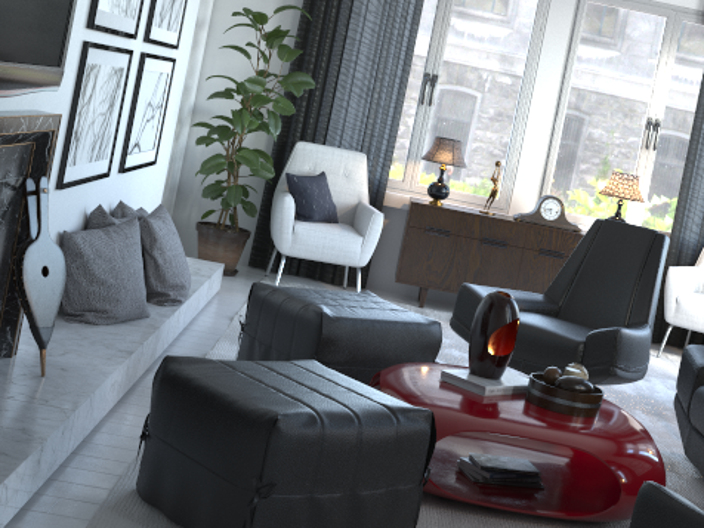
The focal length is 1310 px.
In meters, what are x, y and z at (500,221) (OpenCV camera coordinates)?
(0.87, -0.25, 7.61)

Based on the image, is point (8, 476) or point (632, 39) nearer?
point (8, 476)

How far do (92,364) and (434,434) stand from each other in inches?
50.9

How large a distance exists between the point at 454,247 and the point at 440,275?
19 cm

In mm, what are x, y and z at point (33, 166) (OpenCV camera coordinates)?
(-967, -302, 4092)

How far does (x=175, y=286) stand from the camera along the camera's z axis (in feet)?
18.3

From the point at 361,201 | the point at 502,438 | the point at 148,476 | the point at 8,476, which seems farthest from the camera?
the point at 361,201

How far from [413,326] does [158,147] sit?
6.67 feet

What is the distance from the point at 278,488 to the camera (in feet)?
10.6

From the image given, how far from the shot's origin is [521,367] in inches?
214

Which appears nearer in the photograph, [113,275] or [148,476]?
[148,476]

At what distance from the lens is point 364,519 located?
11.2 feet

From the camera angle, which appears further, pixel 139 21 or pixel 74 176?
pixel 139 21

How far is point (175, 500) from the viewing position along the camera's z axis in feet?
11.2

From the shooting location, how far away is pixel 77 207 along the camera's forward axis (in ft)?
16.5

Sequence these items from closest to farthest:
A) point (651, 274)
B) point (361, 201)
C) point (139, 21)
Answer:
1. point (139, 21)
2. point (651, 274)
3. point (361, 201)

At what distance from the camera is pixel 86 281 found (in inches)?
192

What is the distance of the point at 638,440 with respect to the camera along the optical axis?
4049mm

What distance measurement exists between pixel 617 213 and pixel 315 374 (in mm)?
4367

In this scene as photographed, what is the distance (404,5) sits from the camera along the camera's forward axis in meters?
7.82

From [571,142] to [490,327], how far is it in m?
4.05

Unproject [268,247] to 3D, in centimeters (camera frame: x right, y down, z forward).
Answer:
(-50, -10, 807)

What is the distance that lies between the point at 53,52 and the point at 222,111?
435 centimetres
